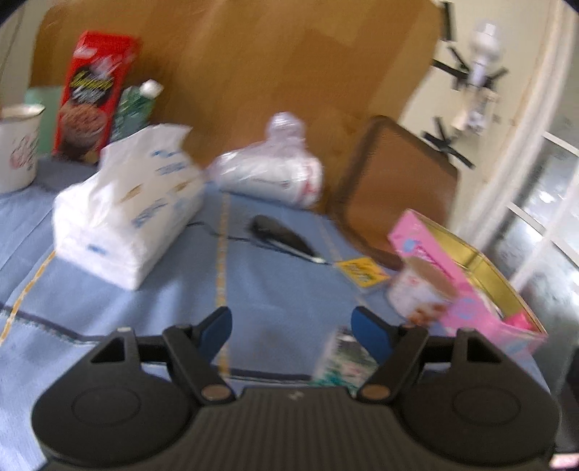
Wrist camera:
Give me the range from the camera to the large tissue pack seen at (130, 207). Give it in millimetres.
~166 millimetres
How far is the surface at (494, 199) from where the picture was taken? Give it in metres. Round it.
~0.67 metres
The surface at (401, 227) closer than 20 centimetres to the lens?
no
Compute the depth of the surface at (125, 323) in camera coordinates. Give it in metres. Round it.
~0.15 metres
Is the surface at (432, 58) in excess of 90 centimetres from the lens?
no
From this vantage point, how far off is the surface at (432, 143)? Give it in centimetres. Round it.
~55 centimetres
